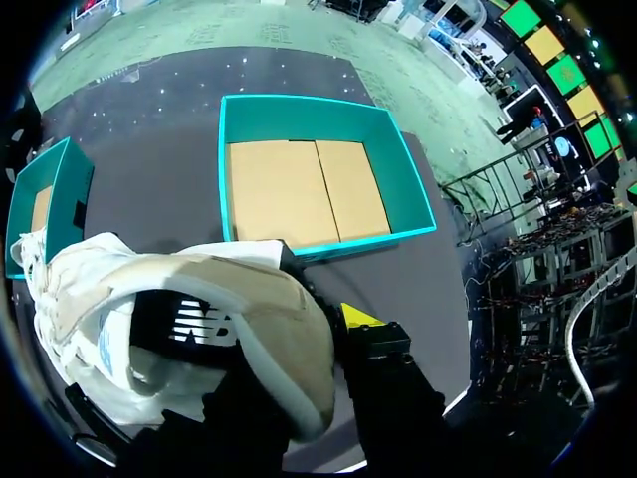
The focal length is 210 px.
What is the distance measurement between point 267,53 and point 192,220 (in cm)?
227.1

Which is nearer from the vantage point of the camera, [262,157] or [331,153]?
[262,157]

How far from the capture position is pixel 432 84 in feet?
9.30

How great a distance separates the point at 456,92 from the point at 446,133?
2.44 meters

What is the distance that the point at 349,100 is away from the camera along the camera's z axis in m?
1.76

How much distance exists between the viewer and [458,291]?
54.6 centimetres

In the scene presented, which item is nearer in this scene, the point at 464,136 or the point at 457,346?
the point at 457,346

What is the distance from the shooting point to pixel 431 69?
3.22 m

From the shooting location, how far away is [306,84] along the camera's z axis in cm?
162.3

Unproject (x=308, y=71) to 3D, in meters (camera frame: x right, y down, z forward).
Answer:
(-0.152, -1.594, 1.696)

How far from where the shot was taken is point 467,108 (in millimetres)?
3196

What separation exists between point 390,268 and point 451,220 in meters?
1.72

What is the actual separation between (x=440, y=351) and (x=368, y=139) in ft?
2.07

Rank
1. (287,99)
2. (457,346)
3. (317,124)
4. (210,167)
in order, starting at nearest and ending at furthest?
(287,99), (210,167), (317,124), (457,346)

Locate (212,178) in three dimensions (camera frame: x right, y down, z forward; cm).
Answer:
(-23.1, -10.6, 39.1)

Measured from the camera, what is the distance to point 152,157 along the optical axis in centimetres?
34.9

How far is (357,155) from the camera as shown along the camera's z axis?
0.53 meters
